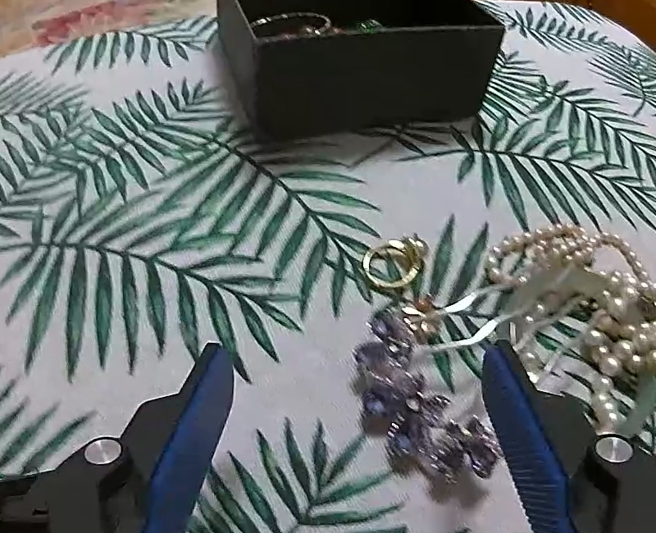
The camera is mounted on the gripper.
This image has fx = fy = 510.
Which is farther away in this picture, pixel (412, 361) or pixel (421, 25)? Answer: pixel (421, 25)
Would you say pixel (466, 490) lies more than 21 centimetres from where the camera is? Answer: no
Is pixel (366, 489) farther from the camera than pixel (548, 159)? Answer: no
Need depth of pixel (2, 388) from the camera. Answer: 15.0 centimetres
What's the camera depth reading for pixel (49, 186)? Answer: 21.1 centimetres
